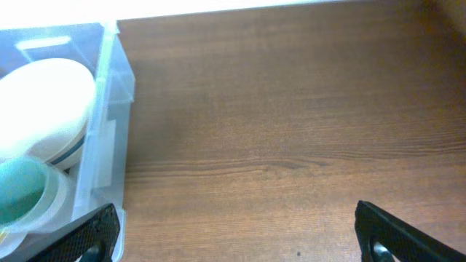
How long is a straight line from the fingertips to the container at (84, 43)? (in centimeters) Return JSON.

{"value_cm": 44.7}

